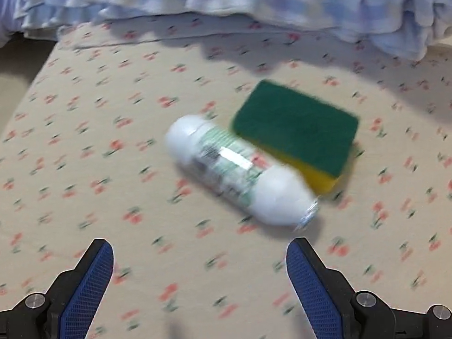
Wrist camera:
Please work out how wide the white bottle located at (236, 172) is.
Around 39 millimeters

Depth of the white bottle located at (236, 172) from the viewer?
Around 179 millimeters

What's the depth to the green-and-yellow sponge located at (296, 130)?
Around 192 millimeters

